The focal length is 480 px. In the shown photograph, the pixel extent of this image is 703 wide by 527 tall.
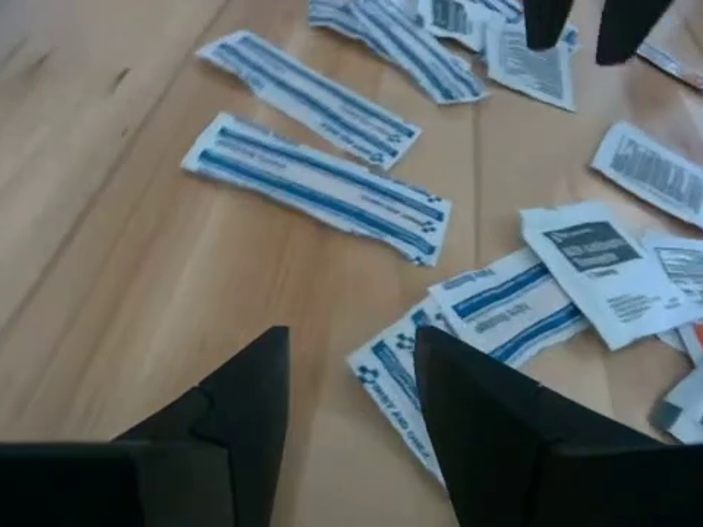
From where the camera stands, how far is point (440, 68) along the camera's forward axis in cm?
22.8

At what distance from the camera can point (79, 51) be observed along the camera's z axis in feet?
0.544

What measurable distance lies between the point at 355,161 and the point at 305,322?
71mm

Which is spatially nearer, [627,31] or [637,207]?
[627,31]

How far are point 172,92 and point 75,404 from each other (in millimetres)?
116

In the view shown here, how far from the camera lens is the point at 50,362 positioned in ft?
0.337

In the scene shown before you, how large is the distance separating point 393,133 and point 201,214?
8.7 cm

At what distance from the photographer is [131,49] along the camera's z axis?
175mm

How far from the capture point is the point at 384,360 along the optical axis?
0.418 ft

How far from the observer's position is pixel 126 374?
4.20 inches

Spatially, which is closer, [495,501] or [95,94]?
[495,501]

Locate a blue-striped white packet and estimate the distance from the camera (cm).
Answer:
[486,309], 14.6 cm

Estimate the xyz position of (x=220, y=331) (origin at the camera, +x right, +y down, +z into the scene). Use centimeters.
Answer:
(-3.4, 1.8, 12.0)

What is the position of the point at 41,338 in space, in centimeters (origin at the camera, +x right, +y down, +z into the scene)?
(-7.3, 1.8, 10.5)

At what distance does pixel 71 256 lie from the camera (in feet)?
0.391

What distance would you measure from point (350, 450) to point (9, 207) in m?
0.111

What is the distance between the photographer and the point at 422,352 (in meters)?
0.103

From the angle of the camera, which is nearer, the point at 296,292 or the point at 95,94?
the point at 296,292
